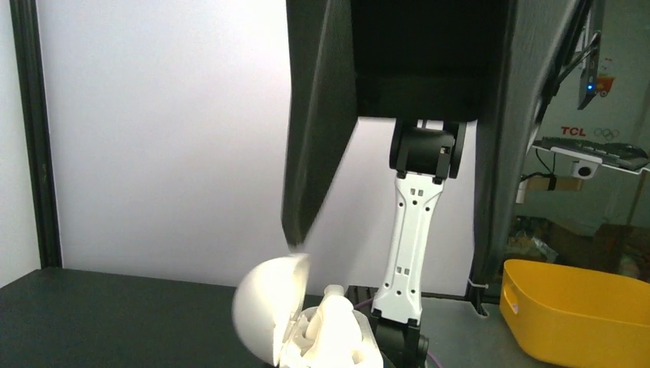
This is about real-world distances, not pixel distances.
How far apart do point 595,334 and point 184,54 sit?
3.042 ft

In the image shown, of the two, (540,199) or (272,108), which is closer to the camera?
(272,108)

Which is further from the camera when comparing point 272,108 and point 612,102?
point 612,102

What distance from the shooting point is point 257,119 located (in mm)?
720

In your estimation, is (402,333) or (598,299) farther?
(598,299)

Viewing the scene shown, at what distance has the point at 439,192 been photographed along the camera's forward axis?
1.412 feet

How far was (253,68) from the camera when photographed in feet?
2.29

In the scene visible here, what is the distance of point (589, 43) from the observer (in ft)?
1.55

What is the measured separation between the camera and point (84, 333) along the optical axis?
573 mm

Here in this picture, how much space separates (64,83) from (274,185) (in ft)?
1.67

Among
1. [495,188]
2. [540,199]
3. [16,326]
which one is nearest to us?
[495,188]

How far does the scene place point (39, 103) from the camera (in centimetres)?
71.8

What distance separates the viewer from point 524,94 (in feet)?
0.24

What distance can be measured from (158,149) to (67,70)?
250 millimetres

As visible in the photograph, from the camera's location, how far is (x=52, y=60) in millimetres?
709

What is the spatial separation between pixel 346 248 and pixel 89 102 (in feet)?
2.17

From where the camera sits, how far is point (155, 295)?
70.4cm

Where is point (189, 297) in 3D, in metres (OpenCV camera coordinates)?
(-0.294, 0.237, 0.707)

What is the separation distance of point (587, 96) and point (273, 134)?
56.6cm

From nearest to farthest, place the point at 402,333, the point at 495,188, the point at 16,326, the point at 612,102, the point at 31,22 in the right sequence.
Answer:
the point at 495,188, the point at 402,333, the point at 16,326, the point at 31,22, the point at 612,102

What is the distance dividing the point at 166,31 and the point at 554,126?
8.412 feet

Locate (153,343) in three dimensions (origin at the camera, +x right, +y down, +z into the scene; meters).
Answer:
(-0.299, 0.268, 0.567)

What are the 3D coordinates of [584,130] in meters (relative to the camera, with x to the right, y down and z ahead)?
(1.826, -0.398, 2.346)
